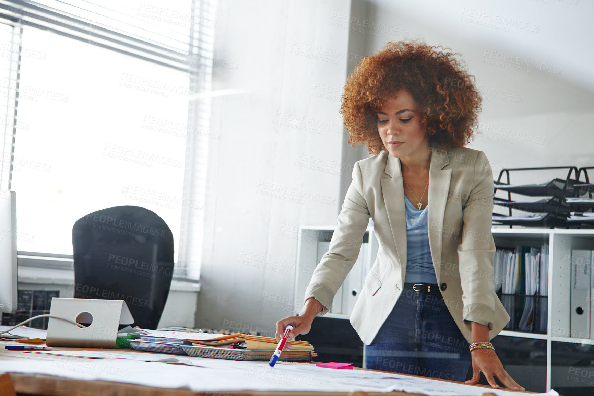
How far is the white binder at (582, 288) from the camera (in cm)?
205.1
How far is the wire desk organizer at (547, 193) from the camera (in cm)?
216.4
